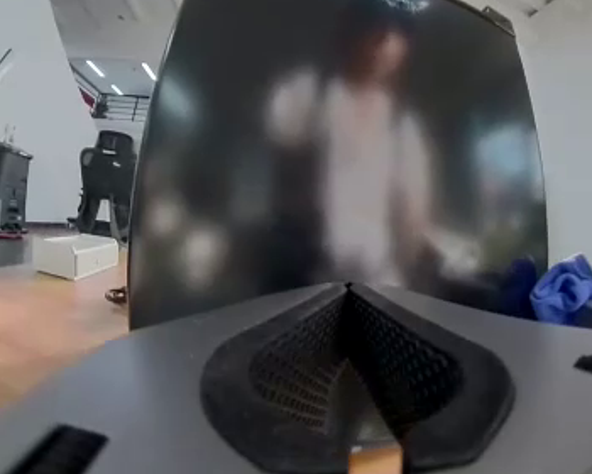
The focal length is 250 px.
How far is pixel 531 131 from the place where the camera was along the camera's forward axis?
206 millimetres

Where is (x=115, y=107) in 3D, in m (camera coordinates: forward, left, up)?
(5.234, 4.547, 2.776)

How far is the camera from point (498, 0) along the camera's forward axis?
3.801ft

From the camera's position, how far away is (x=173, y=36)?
16.2 cm

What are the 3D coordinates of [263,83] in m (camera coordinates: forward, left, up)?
(0.171, 0.029, 0.113)

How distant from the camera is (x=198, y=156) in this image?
0.173m

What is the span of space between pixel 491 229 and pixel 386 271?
120 millimetres

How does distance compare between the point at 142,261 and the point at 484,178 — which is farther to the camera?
the point at 484,178

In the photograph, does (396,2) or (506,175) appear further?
(506,175)

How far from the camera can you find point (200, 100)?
0.169m

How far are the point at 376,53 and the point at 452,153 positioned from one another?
115 mm

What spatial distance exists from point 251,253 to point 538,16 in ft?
10.489

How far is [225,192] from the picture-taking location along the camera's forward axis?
0.177m

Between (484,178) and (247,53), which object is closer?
(247,53)

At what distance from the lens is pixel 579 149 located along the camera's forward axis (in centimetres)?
124.9

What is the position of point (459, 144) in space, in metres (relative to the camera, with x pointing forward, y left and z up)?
(0.192, -0.149, 0.078)

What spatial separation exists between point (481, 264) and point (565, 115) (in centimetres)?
256.4

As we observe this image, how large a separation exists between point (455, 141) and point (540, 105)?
105.95 inches

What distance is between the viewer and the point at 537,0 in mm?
999

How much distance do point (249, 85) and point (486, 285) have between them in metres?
0.274

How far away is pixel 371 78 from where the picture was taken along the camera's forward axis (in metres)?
0.175
